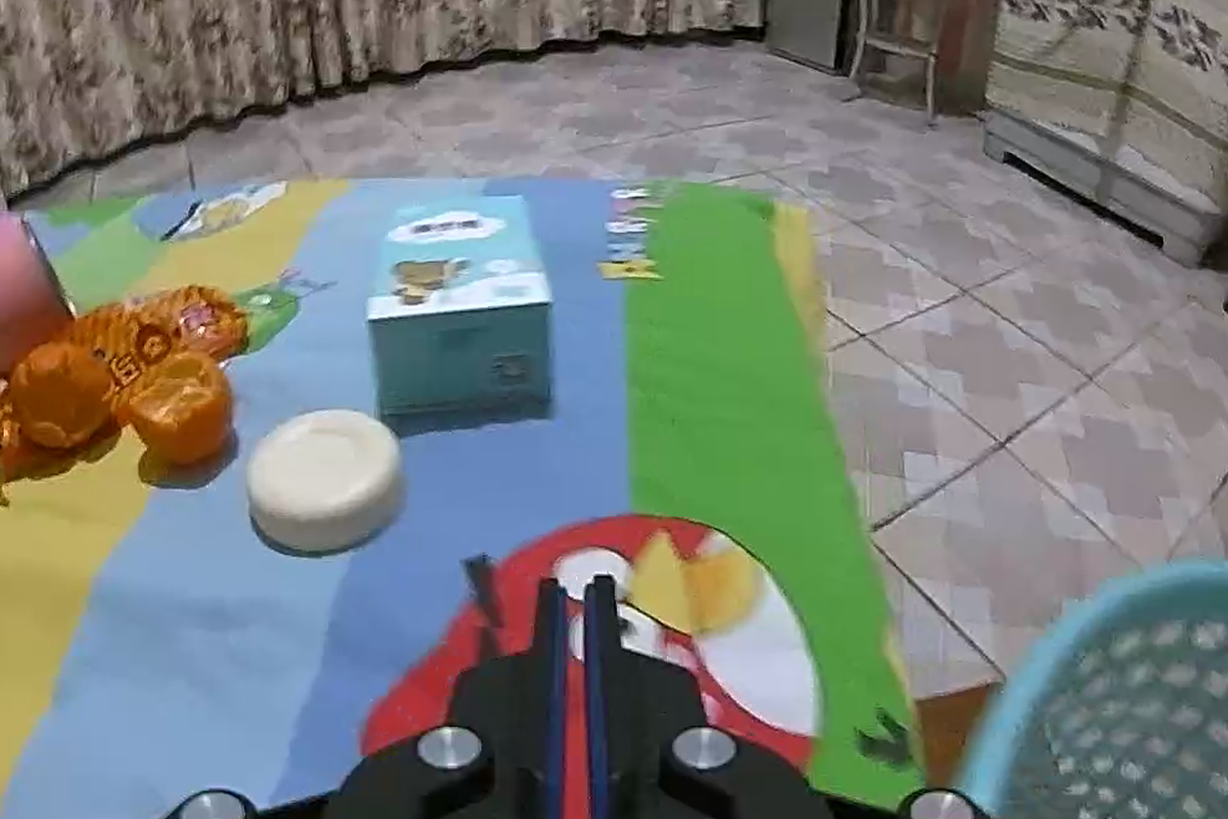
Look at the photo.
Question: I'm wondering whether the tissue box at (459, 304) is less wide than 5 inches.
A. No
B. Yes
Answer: B

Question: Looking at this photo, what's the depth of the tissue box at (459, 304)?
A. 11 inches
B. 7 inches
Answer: A

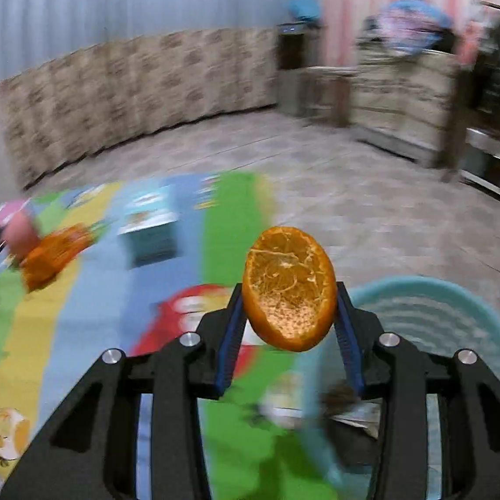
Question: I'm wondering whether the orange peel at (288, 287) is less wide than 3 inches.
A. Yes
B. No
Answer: A

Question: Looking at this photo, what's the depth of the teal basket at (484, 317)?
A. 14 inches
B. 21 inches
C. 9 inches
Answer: C

